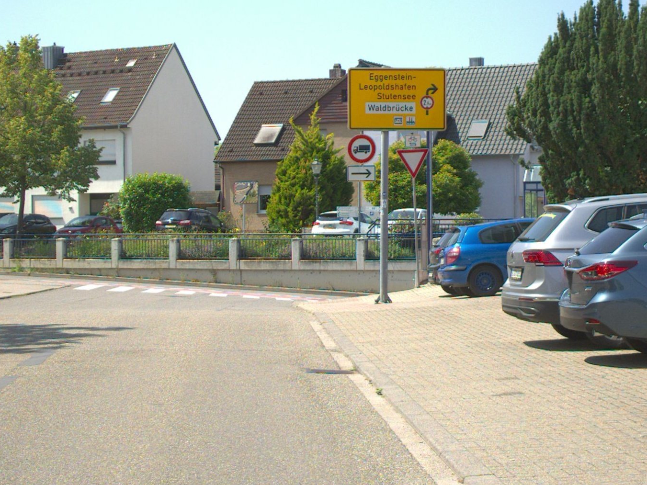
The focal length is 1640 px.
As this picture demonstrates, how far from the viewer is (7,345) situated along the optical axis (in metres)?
20.2

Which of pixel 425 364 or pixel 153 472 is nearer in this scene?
pixel 153 472

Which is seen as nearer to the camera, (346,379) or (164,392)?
(164,392)

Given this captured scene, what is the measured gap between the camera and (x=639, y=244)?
1553 cm

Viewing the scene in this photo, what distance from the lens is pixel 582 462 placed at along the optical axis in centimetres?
1017

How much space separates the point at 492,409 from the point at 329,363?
507cm

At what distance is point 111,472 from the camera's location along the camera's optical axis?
9.90 metres

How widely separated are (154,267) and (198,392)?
49.9 meters

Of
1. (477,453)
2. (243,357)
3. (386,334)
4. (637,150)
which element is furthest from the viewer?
(637,150)

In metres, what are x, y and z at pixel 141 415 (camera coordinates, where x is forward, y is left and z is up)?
(12.74, 1.41, -1.33)

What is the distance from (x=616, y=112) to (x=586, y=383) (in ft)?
46.6

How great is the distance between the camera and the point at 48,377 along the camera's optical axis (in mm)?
15901

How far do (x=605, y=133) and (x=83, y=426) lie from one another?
17.7 m

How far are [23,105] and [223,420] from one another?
57666mm

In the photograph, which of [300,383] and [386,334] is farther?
[386,334]

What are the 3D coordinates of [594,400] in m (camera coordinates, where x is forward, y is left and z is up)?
(13.47, -2.22, -1.29)

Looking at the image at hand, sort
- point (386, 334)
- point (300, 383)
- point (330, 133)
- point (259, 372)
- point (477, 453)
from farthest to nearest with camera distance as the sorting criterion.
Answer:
point (330, 133) > point (386, 334) > point (259, 372) > point (300, 383) > point (477, 453)

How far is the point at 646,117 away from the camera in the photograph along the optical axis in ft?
93.1

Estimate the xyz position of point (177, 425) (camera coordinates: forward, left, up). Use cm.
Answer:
(1211, 108, -135)

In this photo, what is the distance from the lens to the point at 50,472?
990 cm

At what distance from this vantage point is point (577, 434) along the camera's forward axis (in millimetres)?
11331

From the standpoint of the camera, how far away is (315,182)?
7789 cm

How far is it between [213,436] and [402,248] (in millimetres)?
49270
